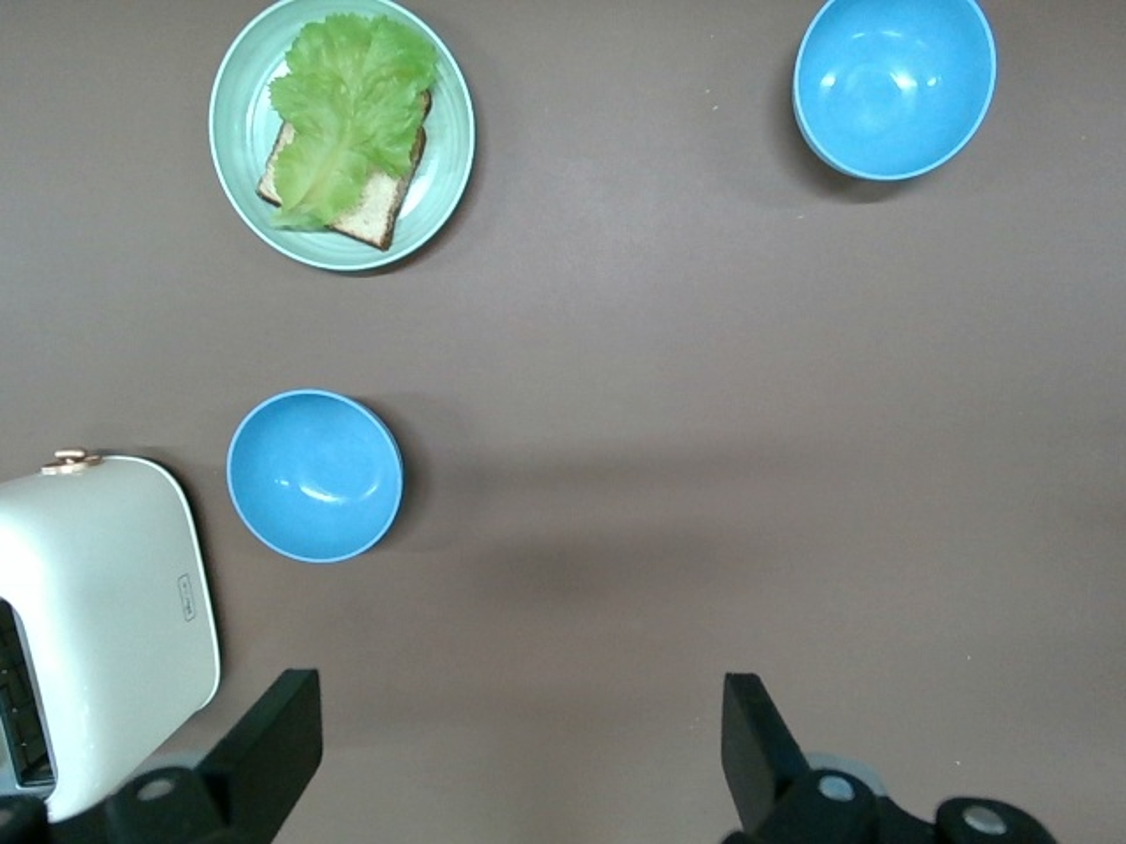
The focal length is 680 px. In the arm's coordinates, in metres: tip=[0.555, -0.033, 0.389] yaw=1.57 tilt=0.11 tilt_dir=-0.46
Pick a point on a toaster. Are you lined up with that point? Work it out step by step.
Toaster: pixel (108, 619)
Going straight down, the gripper lands at: (579, 415)
Gap right in the picture ≈ -0.317 m
Gap up in the picture ≈ -0.113 m
Picture right, in the arm's axes = (cos(yaw), sin(yaw)) = (cos(1.57), sin(1.57)) = (0.001, 1.000)
Picture up, in the arm's axes = (-sin(yaw), cos(yaw)) = (-1.000, 0.001)
Move = gap right × picture right + gap up × picture up = -0.317 × (0.001, 1.000) + (-0.113) × (-1.000, 0.001) = (0.113, -0.317) m
Target = tip + move = (0.555, -0.033) + (0.113, -0.317) = (0.668, -0.350) m
Distance to move = √(0.113² + (-0.317)²) = 0.337 m
Lined up (within 0.02 m)? 0.337 ≥ 0.02, so no
